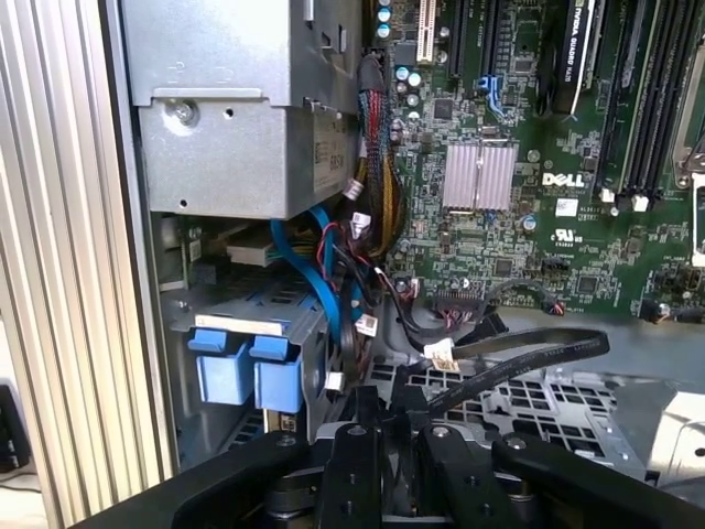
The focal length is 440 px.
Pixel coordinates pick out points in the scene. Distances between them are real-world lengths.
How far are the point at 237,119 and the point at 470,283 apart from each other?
21.0 cm

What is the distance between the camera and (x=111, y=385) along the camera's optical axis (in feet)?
1.43

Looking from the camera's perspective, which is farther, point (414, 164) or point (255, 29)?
point (414, 164)

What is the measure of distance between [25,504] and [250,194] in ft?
2.15

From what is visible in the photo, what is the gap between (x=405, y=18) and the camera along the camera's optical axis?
27.2 centimetres

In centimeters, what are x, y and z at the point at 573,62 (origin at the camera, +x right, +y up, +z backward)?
(10.4, 9.7, -20.3)

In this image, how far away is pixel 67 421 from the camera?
460 millimetres

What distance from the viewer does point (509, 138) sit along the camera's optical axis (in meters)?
0.28

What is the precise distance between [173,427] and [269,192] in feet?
0.45

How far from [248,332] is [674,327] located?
300 mm

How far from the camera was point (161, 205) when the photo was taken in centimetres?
18.5

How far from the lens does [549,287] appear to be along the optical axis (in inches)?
12.12

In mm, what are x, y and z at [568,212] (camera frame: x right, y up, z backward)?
(144, 38, -290)

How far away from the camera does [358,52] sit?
0.27 meters

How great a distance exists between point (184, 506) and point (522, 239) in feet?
0.90

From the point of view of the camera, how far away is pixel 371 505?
0.250ft

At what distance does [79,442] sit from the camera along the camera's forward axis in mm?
467

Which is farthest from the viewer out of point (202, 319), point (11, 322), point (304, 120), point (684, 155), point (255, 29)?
point (11, 322)

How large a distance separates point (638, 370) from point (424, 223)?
0.651 ft

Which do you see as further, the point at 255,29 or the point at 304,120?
the point at 304,120

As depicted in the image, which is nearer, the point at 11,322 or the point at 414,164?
the point at 414,164

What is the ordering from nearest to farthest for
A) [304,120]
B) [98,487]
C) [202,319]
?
[304,120], [202,319], [98,487]

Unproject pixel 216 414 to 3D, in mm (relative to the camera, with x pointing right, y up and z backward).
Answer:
(-87, -93, -276)
